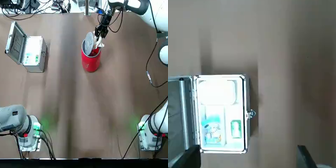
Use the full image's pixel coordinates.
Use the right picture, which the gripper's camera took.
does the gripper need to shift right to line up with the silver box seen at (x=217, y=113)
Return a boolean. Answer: false
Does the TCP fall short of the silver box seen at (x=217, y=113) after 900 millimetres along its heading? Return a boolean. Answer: false
